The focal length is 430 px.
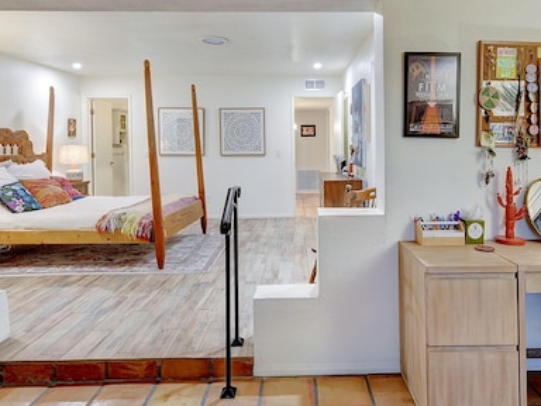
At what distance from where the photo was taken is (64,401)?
7.90ft

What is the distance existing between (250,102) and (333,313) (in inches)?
200

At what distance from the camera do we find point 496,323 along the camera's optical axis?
1887mm

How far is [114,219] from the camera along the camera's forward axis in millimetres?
4433

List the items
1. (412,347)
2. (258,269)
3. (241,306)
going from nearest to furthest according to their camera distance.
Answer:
(412,347)
(241,306)
(258,269)

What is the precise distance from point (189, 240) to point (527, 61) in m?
4.21

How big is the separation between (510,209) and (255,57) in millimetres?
4084

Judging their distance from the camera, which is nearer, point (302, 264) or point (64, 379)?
point (64, 379)

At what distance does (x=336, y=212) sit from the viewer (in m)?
2.56

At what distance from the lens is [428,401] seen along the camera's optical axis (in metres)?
1.95

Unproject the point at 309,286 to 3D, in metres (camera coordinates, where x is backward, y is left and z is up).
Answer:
(-2.66, -0.25, -0.51)

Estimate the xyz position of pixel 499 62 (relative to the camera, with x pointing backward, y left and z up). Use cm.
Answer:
(-228, -130, 80)

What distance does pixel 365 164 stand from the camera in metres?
4.67

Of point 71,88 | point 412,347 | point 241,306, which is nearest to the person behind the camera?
point 412,347

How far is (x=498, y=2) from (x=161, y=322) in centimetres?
288

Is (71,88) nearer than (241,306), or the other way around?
(241,306)

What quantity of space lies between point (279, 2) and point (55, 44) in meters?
3.68

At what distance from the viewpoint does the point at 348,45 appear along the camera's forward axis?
4.78 metres

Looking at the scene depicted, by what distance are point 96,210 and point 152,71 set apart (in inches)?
111

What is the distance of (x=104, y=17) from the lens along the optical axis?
400 centimetres

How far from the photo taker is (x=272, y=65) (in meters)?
6.07

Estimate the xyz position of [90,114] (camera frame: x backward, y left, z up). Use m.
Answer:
(-7.39, 2.92, 1.47)

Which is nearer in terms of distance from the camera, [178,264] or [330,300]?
[330,300]
